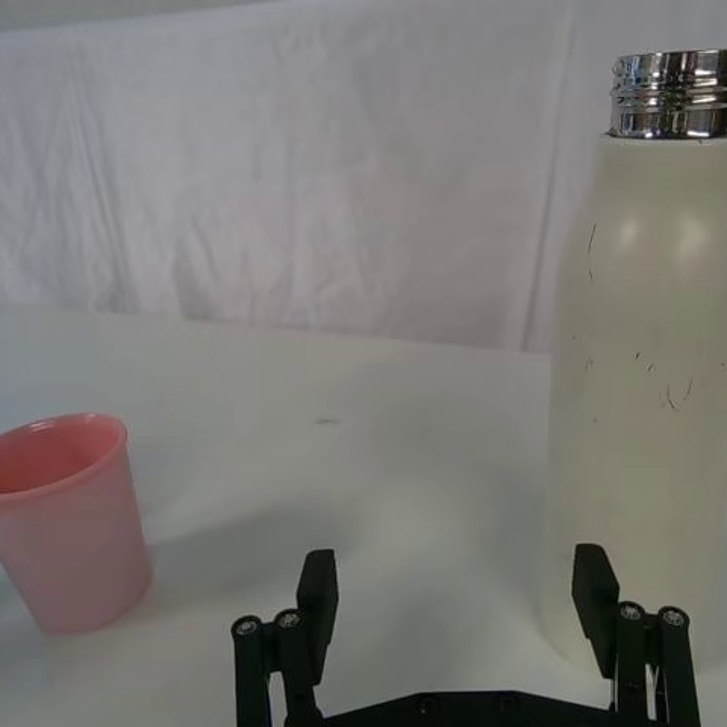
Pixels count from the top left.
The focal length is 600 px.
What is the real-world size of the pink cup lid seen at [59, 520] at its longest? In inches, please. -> 4.0 inches
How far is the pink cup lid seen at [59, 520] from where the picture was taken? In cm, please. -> 24.5 centimetres
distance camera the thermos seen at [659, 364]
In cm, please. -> 18.1 centimetres
